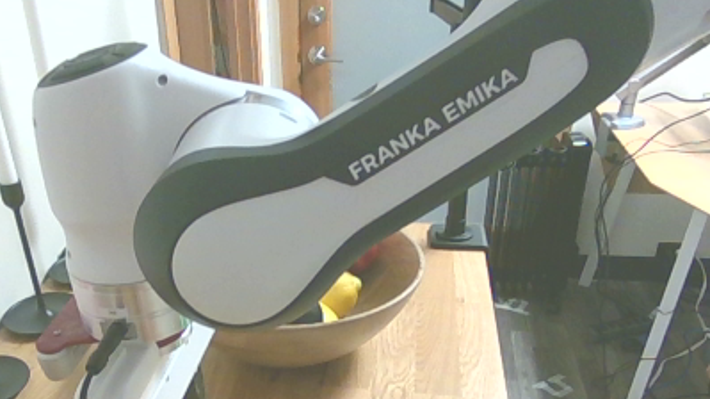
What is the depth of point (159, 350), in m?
0.479
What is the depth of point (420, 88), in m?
0.304
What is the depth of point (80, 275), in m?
0.445
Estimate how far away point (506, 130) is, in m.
0.312
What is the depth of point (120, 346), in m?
0.452
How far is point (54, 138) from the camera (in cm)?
39.7
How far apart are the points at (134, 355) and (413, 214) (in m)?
0.212
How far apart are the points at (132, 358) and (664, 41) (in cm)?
33.6
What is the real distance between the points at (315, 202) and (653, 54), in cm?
17.2
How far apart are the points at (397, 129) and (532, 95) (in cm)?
6.1
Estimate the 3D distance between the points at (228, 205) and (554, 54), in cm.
15.4
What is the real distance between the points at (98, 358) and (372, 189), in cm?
20.2
